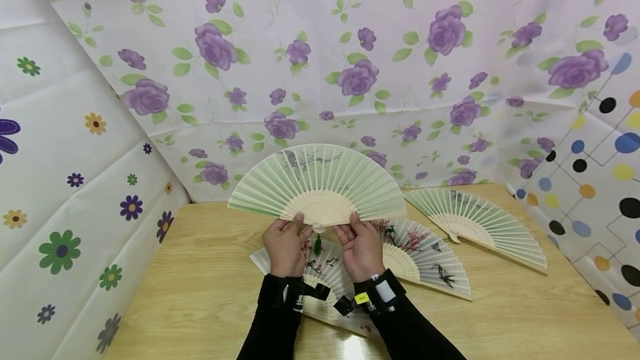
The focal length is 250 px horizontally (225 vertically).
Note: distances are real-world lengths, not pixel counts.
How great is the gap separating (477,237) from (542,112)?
35.8 cm

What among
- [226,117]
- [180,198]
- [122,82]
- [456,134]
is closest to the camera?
[122,82]

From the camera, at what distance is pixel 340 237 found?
51.0 cm

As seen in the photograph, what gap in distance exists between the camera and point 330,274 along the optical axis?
562mm

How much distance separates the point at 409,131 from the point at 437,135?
0.268 feet

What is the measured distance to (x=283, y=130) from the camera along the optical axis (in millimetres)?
615

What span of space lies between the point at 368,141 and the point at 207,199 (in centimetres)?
51.6

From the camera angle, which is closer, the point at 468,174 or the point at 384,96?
the point at 384,96

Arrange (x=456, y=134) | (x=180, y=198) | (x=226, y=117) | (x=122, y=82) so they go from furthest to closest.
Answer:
(x=180, y=198), (x=456, y=134), (x=226, y=117), (x=122, y=82)

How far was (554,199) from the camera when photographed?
1.899ft

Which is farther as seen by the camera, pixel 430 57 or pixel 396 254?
pixel 396 254

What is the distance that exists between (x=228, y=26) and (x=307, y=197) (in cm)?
38.7

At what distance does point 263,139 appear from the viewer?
2.050 ft

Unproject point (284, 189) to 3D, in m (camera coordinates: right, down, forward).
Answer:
(-0.073, 0.022, 0.509)

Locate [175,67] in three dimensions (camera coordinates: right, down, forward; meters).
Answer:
(-0.293, -0.252, 0.501)

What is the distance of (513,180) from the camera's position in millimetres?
706

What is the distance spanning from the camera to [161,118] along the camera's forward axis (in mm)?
553

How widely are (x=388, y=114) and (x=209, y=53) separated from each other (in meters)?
0.412

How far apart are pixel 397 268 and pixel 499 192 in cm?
44.8

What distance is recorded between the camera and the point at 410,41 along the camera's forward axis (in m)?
0.478

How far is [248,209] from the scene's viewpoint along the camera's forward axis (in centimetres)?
49.2

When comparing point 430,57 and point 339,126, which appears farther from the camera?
point 339,126

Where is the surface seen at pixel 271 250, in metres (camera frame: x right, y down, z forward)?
(-0.090, 0.144, 0.456)
